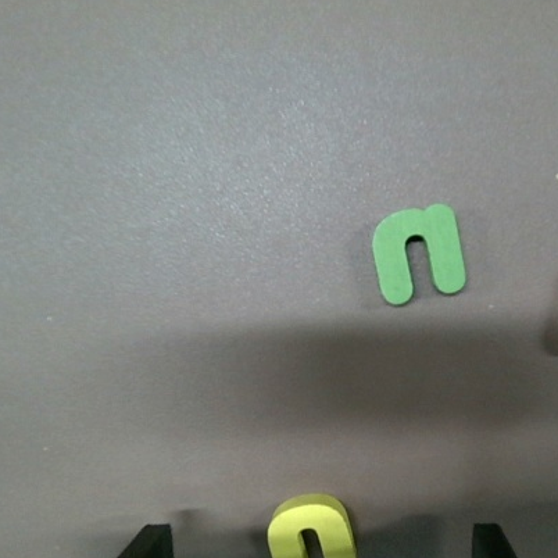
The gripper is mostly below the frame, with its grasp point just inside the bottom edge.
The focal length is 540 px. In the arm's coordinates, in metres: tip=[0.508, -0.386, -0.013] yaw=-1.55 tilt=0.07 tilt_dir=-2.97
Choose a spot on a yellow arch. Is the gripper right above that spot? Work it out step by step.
Yellow arch: at (317, 512)
Where the gripper would land: (323, 538)
Error right in the image ≈ -0.001 m
Error up in the image ≈ 0.012 m
Image right, in the arm's axes = (cos(yaw), sin(yaw)) = (cos(-1.55), sin(-1.55)) = (0.021, -1.000)
Image up, in the arm's axes = (-sin(yaw), cos(yaw)) = (1.000, 0.021)
Move = error right × image right + error up × image up = -0.001 × (0.021, -1.000) + 0.012 × (1.000, 0.021) = (0.012, 0.001) m
Goal = tip + move = (0.508, -0.386) + (0.012, 0.001) = (0.520, -0.385) m
Distance to move = √(0.012² + 0.001²) = 0.012 m
Lined up (within 0.02 m)? 0.012 < 0.02, so yes
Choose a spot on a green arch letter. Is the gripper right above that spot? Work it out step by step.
Green arch letter: at (433, 224)
Where the gripper would land: (323, 538)
Error right in the image ≈ 0.033 m
Error up in the image ≈ 0.093 m
Image right, in the arm's axes = (cos(yaw), sin(yaw)) = (cos(-1.55), sin(-1.55)) = (0.021, -1.000)
Image up, in the arm's axes = (-sin(yaw), cos(yaw)) = (1.000, 0.021)
Move = error right × image right + error up × image up = 0.033 × (0.021, -1.000) + 0.093 × (1.000, 0.021) = (0.094, -0.031) m
Goal = tip + move = (0.508, -0.386) + (0.094, -0.031) = (0.602, -0.417) m
Distance to move = √(0.094² + (-0.031)²) = 0.099 m
Lined up (within 0.02 m)? 0.099 ≥ 0.02, so no
